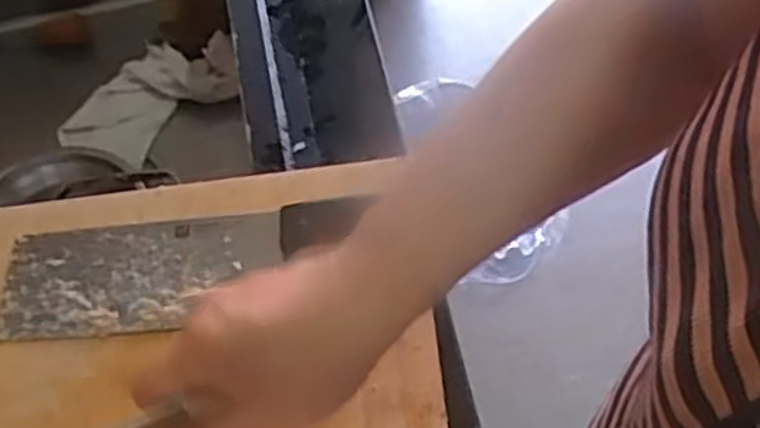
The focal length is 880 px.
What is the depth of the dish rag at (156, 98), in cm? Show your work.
Edge pixels: (67, 148), (222, 31)
True span ≈ 19.3 cm
Apparent span = √((222 - 67)² + (148 - 31)²) = 194 px
Distance from the camera = focal length × true span / apparent span = 880 × 19.3 / 194 = 87.5 cm
